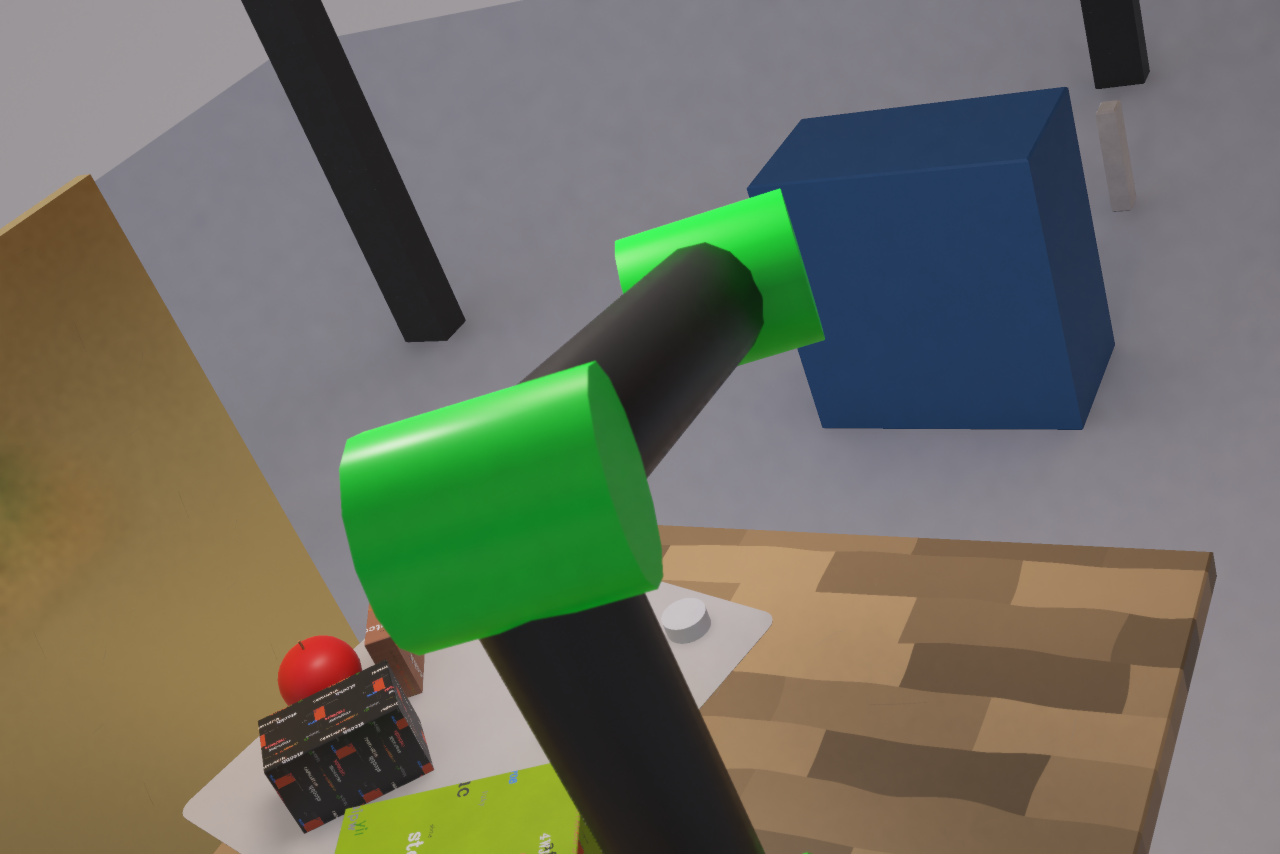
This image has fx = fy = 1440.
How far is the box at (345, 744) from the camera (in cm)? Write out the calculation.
True size ~ 12.8 cm
Edges: (270, 782), (414, 711)
Size in the image = sqrt((414 - 270)**2 + (782 - 711)**2) = 161 px
Distance from the camera = focal length * true size / size in the image = 1440 * 12.8 / 161 = 114.5 cm
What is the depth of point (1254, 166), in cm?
305.8
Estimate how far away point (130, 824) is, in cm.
153.0
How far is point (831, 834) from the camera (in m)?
1.023
